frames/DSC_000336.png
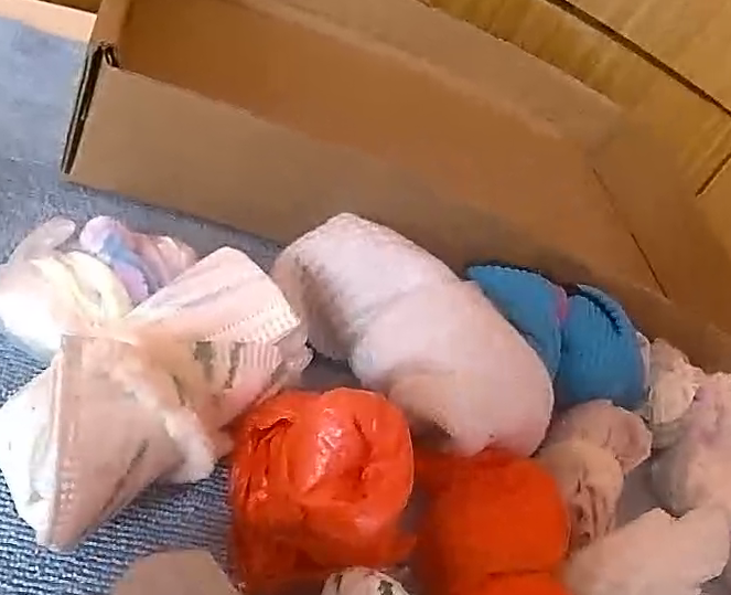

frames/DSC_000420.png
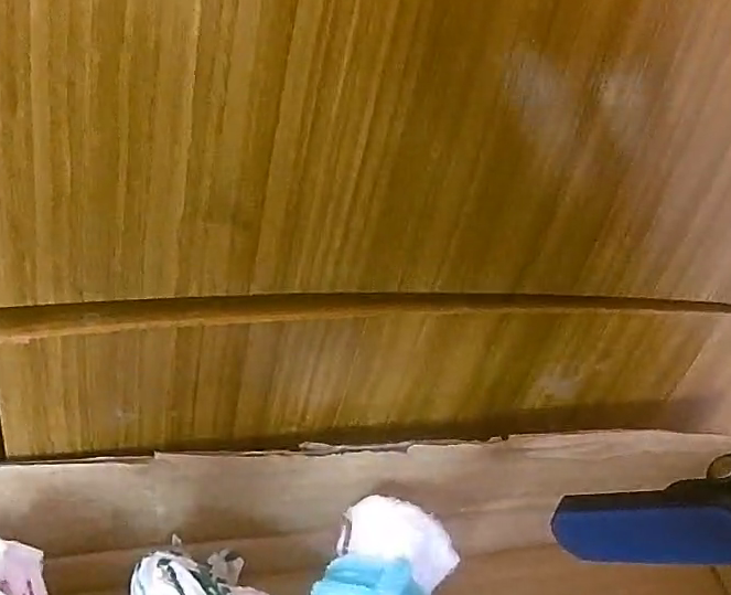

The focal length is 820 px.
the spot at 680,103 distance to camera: 21 cm
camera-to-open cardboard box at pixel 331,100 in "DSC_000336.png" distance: 41 cm
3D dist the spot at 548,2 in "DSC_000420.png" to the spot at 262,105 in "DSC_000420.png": 7 cm
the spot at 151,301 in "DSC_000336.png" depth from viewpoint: 20 cm
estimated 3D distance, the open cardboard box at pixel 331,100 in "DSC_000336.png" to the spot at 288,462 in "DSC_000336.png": 27 cm
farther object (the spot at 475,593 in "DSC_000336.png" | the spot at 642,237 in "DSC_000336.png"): The spot at 642,237 in "DSC_000336.png"
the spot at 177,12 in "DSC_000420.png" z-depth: 16 cm
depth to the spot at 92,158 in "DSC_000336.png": 26 cm
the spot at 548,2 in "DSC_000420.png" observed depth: 18 cm
